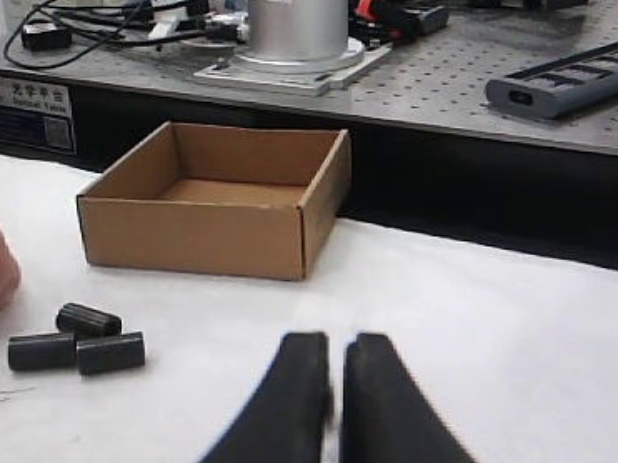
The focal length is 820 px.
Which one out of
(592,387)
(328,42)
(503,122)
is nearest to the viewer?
(592,387)

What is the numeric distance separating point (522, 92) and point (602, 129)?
64mm

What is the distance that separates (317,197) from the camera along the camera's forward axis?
52.4 centimetres

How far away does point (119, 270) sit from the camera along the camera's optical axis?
1.790 feet

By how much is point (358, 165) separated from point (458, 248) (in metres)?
0.119

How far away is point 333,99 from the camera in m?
0.673

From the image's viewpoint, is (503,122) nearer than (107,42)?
Yes

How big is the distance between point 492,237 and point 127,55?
0.393 meters

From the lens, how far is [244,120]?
660 millimetres

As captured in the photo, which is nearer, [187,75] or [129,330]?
[129,330]

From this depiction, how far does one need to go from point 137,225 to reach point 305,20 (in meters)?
0.269

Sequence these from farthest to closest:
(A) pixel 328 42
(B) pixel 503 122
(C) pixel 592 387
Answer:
(A) pixel 328 42 → (B) pixel 503 122 → (C) pixel 592 387

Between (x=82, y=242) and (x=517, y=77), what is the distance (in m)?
0.350

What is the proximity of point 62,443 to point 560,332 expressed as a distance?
27.8 cm

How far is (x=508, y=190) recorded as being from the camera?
0.609 metres

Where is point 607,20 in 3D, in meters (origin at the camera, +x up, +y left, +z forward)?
(0.232, -0.328, 0.886)

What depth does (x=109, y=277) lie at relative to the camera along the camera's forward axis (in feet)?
1.783

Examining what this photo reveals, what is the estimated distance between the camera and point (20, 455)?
39.5 centimetres

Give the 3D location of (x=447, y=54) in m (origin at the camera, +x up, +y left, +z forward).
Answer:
(0.174, -0.136, 0.793)

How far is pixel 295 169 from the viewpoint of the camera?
629mm

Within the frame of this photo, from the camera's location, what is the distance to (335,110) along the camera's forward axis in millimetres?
637

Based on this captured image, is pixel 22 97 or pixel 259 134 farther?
pixel 22 97

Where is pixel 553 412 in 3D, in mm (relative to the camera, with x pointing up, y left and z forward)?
(-90, -123, 415)
